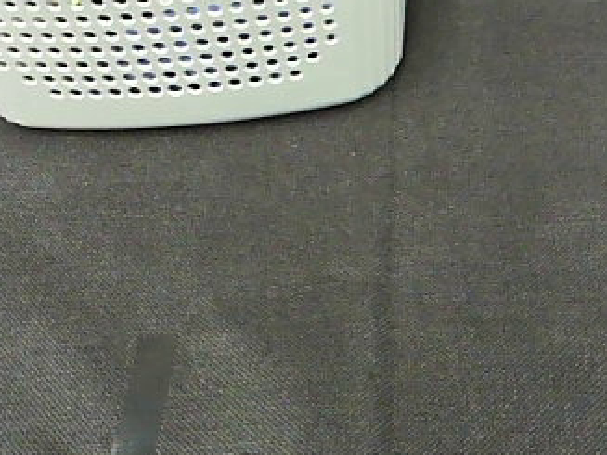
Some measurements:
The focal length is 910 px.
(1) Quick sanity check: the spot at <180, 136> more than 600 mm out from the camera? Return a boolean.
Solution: false
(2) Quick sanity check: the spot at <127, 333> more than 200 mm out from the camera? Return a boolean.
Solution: true
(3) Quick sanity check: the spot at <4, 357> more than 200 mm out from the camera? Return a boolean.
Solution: true
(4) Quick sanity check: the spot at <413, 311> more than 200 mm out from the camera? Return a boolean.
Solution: true
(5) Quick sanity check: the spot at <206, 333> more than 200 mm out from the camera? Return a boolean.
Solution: true
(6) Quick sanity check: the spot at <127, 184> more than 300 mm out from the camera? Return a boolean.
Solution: true
